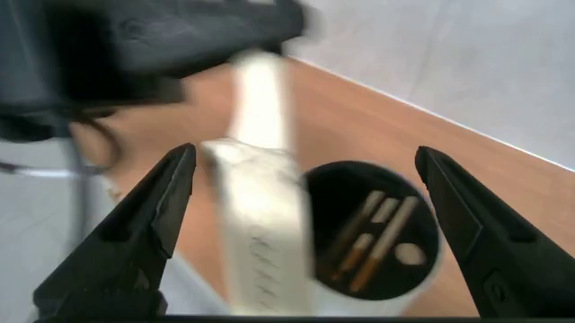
Operator: how far away is the point at (401, 76) from the camera in this shot
Answer in a sentence.
Robot: It's about 0.661 m away.
Operator: Need the farther of the point at (316, 109) and the point at (419, 45) from the camera. Tell me briefly.
Robot: The point at (316, 109), by depth.
Operator: How far does the point at (458, 308) lie from the point of view of this shot? Answer in a sentence.
Robot: It's roughly 0.377 m from the lens.
Operator: From where this photo was taken, how far away is the point at (490, 73)? Answer in a sentence.
Robot: I'd estimate 0.536 m.
